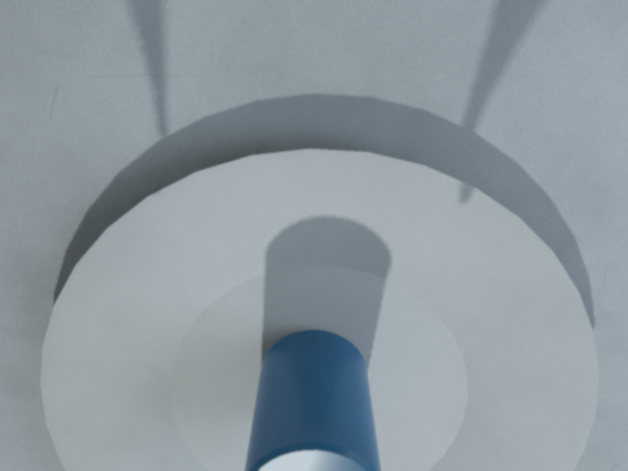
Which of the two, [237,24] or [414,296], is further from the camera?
[414,296]

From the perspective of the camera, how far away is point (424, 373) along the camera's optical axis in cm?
19.4

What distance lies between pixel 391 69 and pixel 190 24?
5.9 centimetres

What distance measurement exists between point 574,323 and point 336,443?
0.296 ft

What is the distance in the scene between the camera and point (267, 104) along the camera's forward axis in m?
0.163

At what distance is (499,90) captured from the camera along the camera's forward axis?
162 mm

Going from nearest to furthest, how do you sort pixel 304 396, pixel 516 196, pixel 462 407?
1. pixel 304 396
2. pixel 516 196
3. pixel 462 407

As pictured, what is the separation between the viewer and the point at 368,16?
154mm

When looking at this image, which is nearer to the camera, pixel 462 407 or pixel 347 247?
pixel 347 247

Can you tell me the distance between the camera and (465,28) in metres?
0.155

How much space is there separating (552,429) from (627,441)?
42 mm

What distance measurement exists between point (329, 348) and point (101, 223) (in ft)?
0.280

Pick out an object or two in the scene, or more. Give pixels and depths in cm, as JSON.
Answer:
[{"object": "plate", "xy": [340, 264], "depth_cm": 17.8}, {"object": "cylinder", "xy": [313, 407], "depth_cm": 14.9}]

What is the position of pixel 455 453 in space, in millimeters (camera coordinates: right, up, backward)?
(54, -83, -206)

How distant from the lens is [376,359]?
0.192 m

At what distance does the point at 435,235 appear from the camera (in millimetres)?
166

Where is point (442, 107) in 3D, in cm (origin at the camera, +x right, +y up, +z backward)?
(3.9, 3.9, -16.3)

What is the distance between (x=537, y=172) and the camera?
6.72 inches
